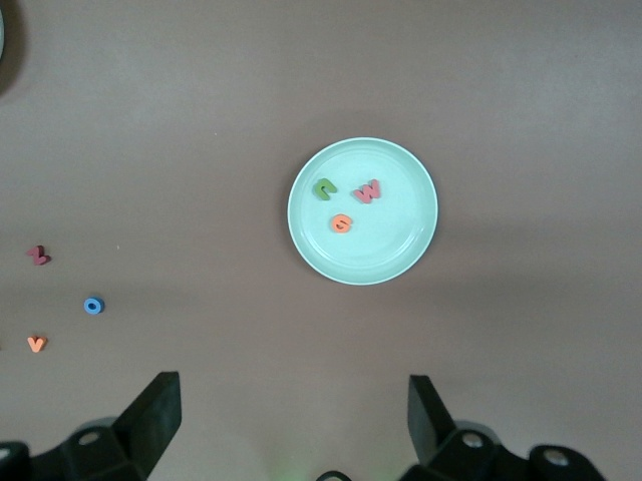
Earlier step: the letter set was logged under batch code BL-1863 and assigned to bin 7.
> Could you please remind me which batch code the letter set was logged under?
BL-1863
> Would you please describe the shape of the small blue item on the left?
It is a round ring with a hole in the middle.
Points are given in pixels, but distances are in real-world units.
> How long would a straight line from point (492, 241) to point (63, 100) be?
24.0 inches.
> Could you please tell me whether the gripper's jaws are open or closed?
The gripper's jaws are open.
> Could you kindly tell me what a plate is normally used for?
A plate is normally used for serving or holding food.
> What is the depth value of point (8, 127)?
20.1 inches.
> So is point (492, 241) further from the camera than 40 inches, would you say? Return a boolean.
False
